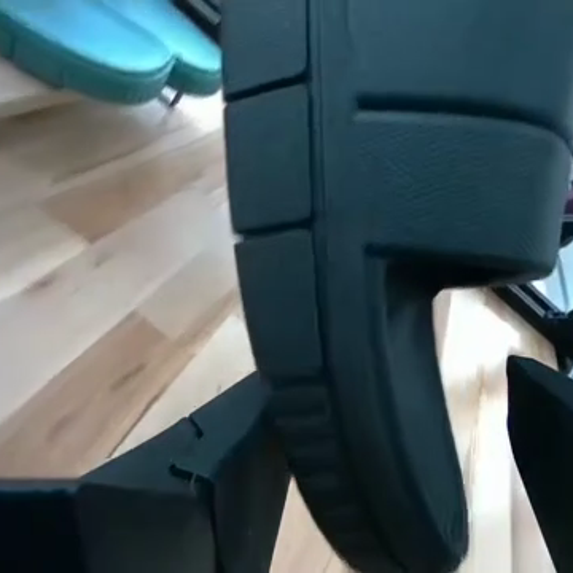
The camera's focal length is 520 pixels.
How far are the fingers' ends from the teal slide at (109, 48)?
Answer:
I estimate 11.9 inches.
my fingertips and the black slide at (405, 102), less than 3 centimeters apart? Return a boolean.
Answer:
false
